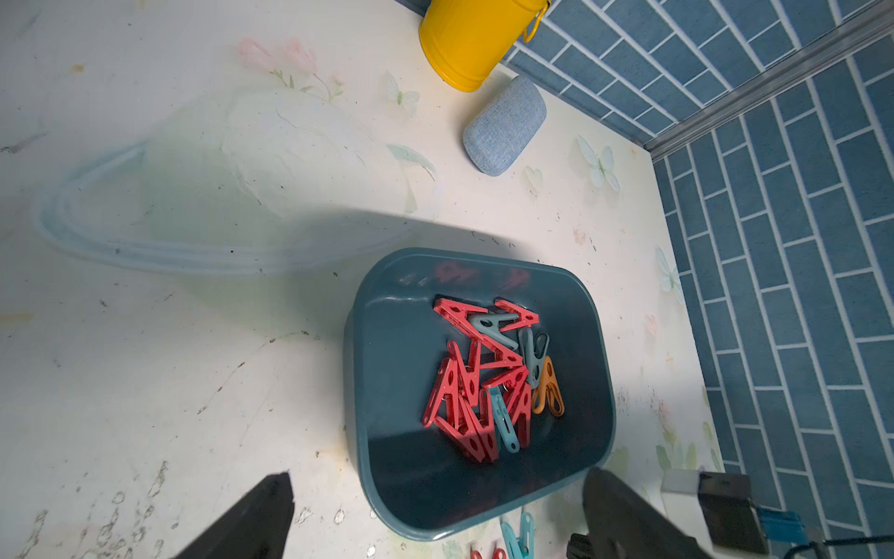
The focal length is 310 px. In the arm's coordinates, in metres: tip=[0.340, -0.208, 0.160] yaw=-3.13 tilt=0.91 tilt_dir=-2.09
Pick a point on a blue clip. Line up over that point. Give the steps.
Blue clip: at (498, 406)
Where the gripper would land: (318, 430)
Offset right in the picture ≈ 0.149 m
Offset up in the picture ≈ 0.011 m
Picture right, in the arm's axes = (cos(yaw), sin(yaw)) = (cos(-3.13), sin(-3.13)) = (-1.000, -0.012)
Picture up, in the arm's axes = (-sin(yaw), cos(yaw)) = (0.012, -1.000)
Move = offset right · picture right + offset up · picture up = 0.149 · (-1.000, -0.012) + 0.011 · (0.012, -1.000) = (-0.149, -0.013) m
Target = tip + move = (0.340, -0.208) + (-0.149, -0.013) = (0.191, -0.221) m
Length of the move = √((-0.149)² + (-0.013)²) = 0.150 m
Already lined up (within 0.02 m)? 0.150 ≥ 0.02, so no
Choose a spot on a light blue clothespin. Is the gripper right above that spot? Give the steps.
Light blue clothespin: at (485, 323)
Where the gripper would land: (318, 430)
Offset right in the picture ≈ 0.144 m
Offset up in the picture ≈ 0.083 m
Picture right, in the arm's axes = (cos(yaw), sin(yaw)) = (cos(-3.13), sin(-3.13)) = (-1.000, -0.012)
Picture up, in the arm's axes = (-sin(yaw), cos(yaw)) = (0.012, -1.000)
Move = offset right · picture right + offset up · picture up = 0.144 · (-1.000, -0.012) + 0.083 · (0.012, -1.000) = (-0.143, -0.085) m
Target = tip + move = (0.340, -0.208) + (-0.143, -0.085) = (0.197, -0.293) m
Length of the move = √((-0.143)² + (-0.085)²) = 0.166 m
Lined up (within 0.02 m)? 0.166 ≥ 0.02, so no
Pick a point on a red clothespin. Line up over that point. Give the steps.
Red clothespin: at (529, 317)
Where the gripper would land: (318, 430)
Offset right in the picture ≈ 0.204 m
Offset up in the picture ≈ 0.095 m
Picture right, in the arm's axes = (cos(yaw), sin(yaw)) = (cos(-3.13), sin(-3.13)) = (-1.000, -0.012)
Picture up, in the arm's axes = (-sin(yaw), cos(yaw)) = (0.012, -1.000)
Move = offset right · picture right + offset up · picture up = 0.204 · (-1.000, -0.012) + 0.095 · (0.012, -1.000) = (-0.203, -0.097) m
Target = tip + move = (0.340, -0.208) + (-0.203, -0.097) = (0.137, -0.305) m
Length of the move = √((-0.203)² + (-0.097)²) = 0.225 m
Already lined up (within 0.02 m)? 0.225 ≥ 0.02, so no
